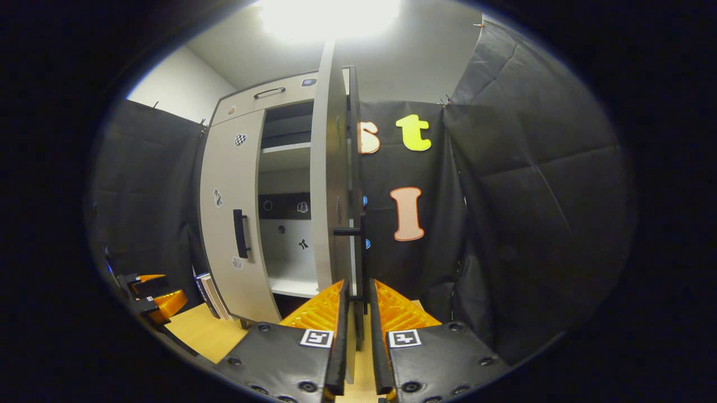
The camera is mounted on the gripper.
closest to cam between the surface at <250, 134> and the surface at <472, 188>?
Looks like the surface at <250, 134>.
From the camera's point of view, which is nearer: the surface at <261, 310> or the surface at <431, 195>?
The surface at <261, 310> is nearer.
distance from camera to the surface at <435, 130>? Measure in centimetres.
Estimated at 95.1 cm.
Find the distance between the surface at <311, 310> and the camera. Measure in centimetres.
Looks like 9.2 cm.
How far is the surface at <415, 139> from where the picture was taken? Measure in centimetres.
Somewhere near 96.3 cm.
